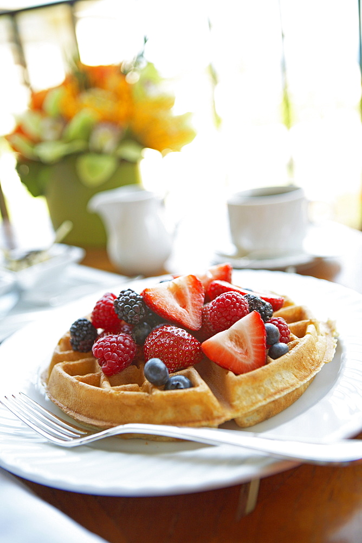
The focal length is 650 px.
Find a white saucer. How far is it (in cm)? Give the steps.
Pixel: (263, 261)
Edge pixels: (213, 259), (312, 260)
Span in the image = √((312 - 213)² + (260 - 259)²) = 99 px
Physical span ≈ 10.5 cm
Distance = focal length × physical span / span in the image = 650 × 10.5 / 99 = 68.9 cm
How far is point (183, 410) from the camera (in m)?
0.474
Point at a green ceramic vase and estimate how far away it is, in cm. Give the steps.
Pixel: (78, 197)
Edge pixels: (56, 229), (120, 160)
Span in the image = √((120 - 56)² + (229 - 160)²) = 94 px
Physical span ≈ 11.9 cm
Distance = focal length × physical span / span in the image = 650 × 11.9 / 94 = 82.3 cm
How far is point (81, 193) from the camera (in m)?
0.821
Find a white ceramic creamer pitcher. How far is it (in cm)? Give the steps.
Pixel: (134, 229)
Edge pixels: (114, 189), (153, 273)
Span in the image = √((153 - 114)² + (273 - 189)²) = 93 px
Physical span ≈ 10.7 cm
Distance = focal length × physical span / span in the image = 650 × 10.7 / 93 = 74.8 cm
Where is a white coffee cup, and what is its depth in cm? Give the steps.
Pixel: (268, 221)
Edge pixels: (230, 228), (306, 214)
Span in the image = √((306 - 230)² + (228 - 214)²) = 77 px
Physical span ≈ 8.4 cm
Distance = focal length × physical span / span in the image = 650 × 8.4 / 77 = 70.9 cm
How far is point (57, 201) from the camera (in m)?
0.832
